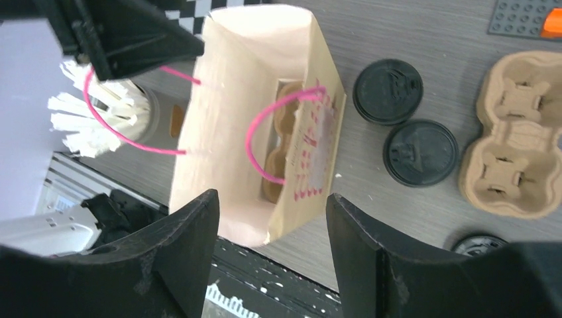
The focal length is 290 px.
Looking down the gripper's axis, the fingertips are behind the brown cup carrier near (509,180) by 15.5 cm.
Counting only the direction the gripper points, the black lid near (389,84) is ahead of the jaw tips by 23.8 cm.
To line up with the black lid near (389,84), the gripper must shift right.
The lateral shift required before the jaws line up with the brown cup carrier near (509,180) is 33.3 cm to the right.
